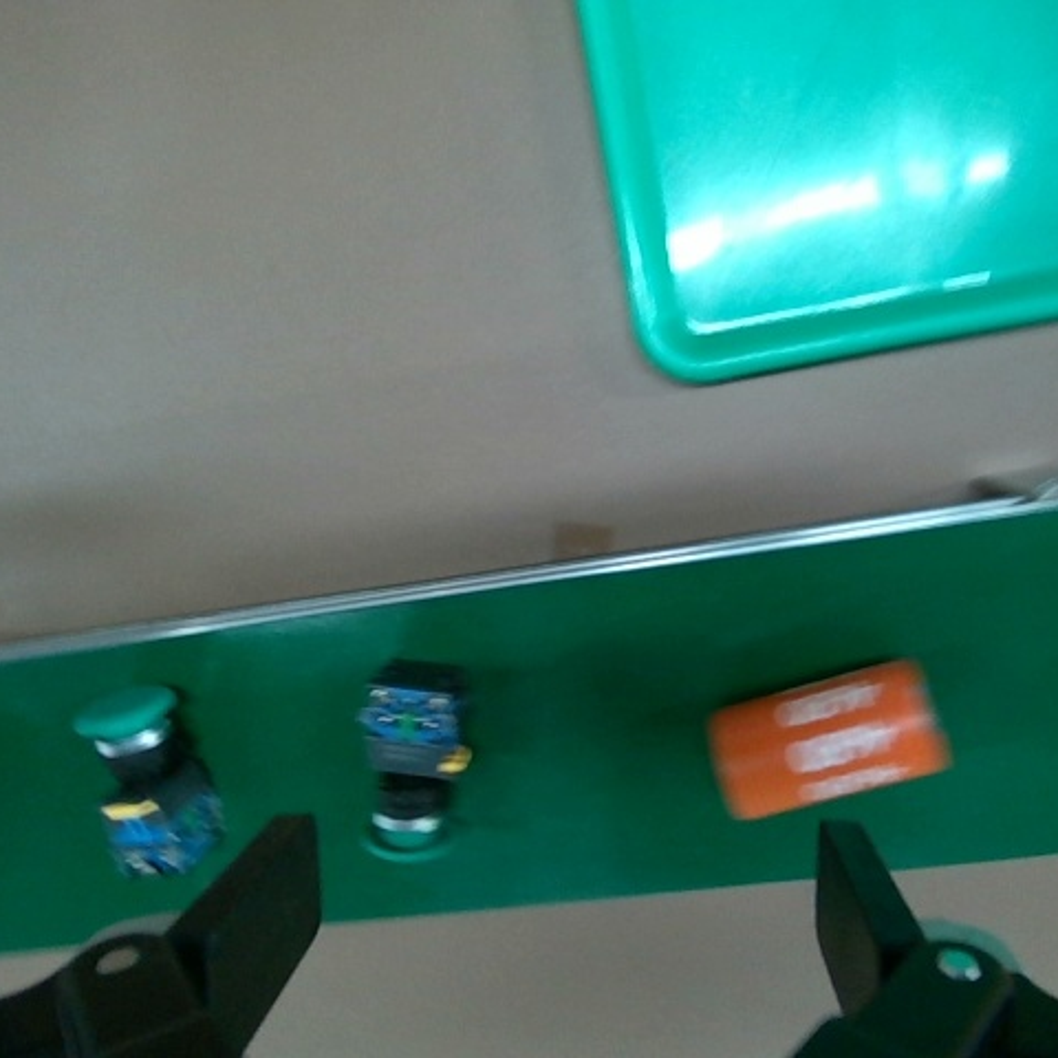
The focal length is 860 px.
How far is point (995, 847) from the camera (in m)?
0.352
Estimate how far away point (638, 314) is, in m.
0.372
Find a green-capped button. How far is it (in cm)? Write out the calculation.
Pixel: (133, 710)
Edge pixels: (77, 731), (174, 696)
Size in the image = √((174 - 77)² + (731 - 696)²) = 103 px
Actual size ≈ 4.1 cm
Distance = focal length × actual size / size in the image = 860 × 4.1 / 103 = 34.2 cm
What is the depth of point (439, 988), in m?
0.473
